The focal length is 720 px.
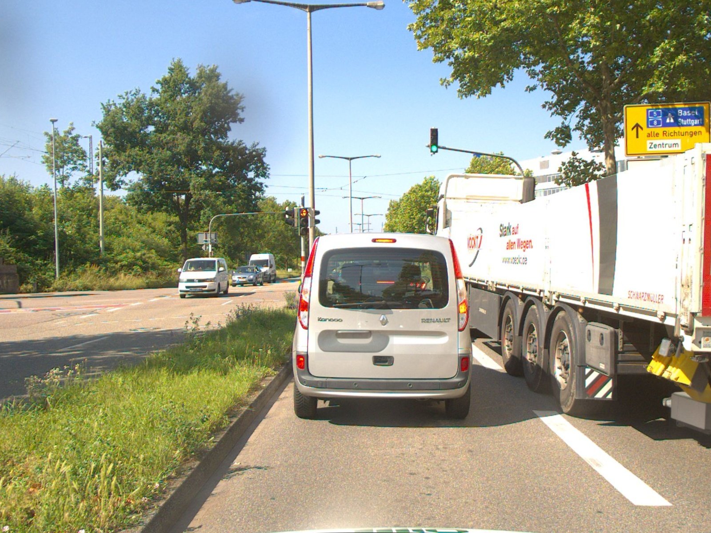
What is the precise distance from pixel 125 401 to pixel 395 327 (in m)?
2.52

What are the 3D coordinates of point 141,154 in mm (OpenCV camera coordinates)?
(-20120, -10012, 68003)

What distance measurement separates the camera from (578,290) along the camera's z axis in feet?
23.0

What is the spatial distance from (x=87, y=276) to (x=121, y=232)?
15865 mm

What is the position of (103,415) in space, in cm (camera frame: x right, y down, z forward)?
(-206, 116, 593)

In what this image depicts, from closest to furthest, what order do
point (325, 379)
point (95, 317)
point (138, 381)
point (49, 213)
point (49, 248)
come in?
point (325, 379) < point (138, 381) < point (95, 317) < point (49, 248) < point (49, 213)

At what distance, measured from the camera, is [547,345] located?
804 cm

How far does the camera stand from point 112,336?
1717 cm

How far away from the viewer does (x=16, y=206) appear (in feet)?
156

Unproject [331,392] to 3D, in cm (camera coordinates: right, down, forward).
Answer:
(-22, 111, 665)

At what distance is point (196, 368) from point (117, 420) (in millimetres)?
2595

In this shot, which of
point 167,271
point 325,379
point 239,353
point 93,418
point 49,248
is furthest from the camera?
point 167,271

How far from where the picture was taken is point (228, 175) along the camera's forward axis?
2971 inches

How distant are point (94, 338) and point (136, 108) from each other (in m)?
58.9

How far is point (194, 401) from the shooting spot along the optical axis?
20.7 feet

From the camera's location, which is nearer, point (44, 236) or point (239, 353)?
point (239, 353)

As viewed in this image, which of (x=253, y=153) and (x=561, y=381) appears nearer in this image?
(x=561, y=381)

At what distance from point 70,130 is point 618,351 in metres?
57.6

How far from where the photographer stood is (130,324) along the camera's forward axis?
2096 cm

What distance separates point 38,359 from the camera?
1293cm

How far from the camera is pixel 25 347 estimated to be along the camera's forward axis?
1513 centimetres

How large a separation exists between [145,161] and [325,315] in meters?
67.9
